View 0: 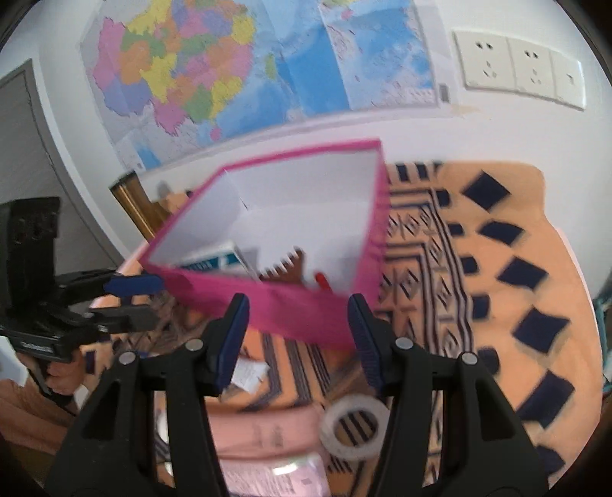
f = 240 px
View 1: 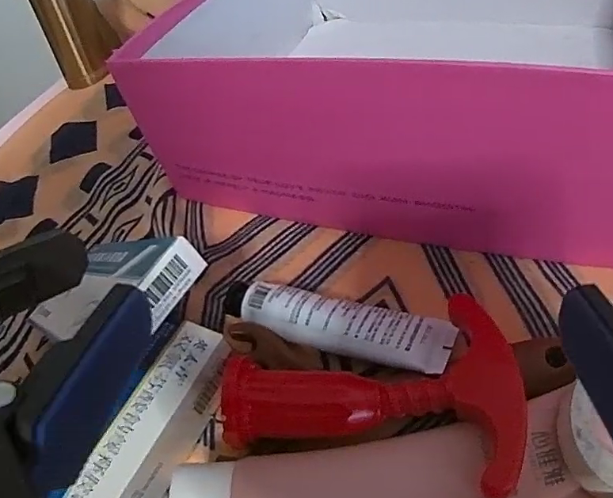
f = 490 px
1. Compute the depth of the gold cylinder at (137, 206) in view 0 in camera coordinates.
0.480 meters
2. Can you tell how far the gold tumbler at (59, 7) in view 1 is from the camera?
0.432 meters
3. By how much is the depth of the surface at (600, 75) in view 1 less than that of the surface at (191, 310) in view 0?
0.189 meters
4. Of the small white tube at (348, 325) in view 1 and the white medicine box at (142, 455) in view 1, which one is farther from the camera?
the small white tube
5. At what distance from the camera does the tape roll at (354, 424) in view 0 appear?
0.150 meters
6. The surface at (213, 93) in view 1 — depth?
0.215 meters
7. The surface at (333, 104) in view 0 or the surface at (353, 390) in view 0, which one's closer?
the surface at (353, 390) in view 0
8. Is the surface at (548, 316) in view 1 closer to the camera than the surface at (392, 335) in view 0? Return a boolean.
false
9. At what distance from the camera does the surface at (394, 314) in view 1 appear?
0.204 meters
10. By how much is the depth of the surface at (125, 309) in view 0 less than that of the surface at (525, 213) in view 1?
0.073 meters
